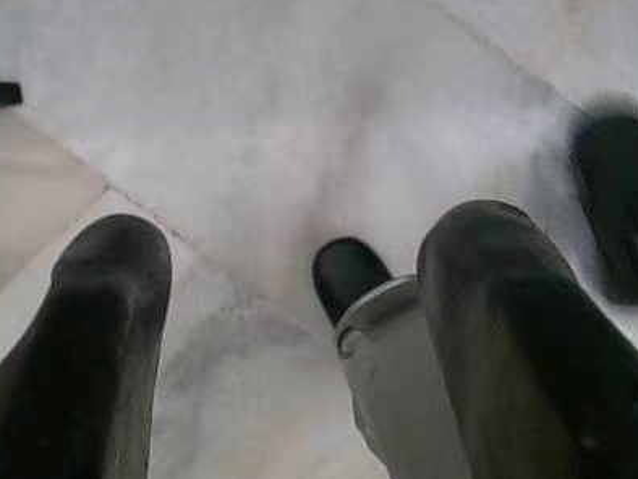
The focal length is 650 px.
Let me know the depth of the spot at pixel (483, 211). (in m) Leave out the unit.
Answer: 0.102
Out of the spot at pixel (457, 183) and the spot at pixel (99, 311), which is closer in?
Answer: spot at pixel (99, 311)
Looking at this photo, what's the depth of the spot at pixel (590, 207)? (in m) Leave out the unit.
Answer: 0.595
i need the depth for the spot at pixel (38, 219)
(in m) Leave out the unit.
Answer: 0.582
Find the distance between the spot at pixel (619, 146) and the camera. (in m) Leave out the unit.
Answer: 0.568
